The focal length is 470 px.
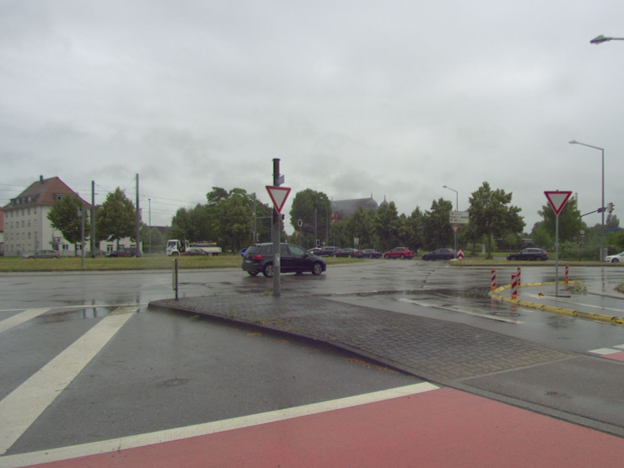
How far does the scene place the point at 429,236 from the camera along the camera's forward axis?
70.0 m

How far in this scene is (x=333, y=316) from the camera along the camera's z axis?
8.65 m

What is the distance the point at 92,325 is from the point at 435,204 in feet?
213

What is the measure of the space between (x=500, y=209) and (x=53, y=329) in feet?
191

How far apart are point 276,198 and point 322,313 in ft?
14.8

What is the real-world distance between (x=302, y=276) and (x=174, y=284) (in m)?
11.1

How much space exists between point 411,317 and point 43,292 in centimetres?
1387

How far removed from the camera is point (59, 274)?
25072 millimetres

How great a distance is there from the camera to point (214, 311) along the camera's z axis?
984 centimetres

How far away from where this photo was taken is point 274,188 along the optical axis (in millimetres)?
12719

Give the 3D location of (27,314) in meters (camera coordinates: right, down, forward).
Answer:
(-6.51, 1.82, 11.35)

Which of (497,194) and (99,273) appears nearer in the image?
(99,273)

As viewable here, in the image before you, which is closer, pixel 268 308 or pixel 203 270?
pixel 268 308

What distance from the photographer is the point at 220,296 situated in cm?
1286

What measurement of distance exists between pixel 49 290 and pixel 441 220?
59345mm

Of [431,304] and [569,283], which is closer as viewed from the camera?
[431,304]

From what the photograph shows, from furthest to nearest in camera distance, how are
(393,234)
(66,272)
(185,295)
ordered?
(393,234) > (66,272) > (185,295)

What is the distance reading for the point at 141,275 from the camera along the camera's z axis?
24.5 m

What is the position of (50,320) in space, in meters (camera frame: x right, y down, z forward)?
(-5.51, 1.79, 10.42)

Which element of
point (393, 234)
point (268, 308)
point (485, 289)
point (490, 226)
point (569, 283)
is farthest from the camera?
point (393, 234)

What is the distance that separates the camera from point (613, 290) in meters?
15.1

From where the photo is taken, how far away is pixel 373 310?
9.42 meters

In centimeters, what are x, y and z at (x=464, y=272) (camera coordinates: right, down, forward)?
(1158, 284, 3446)
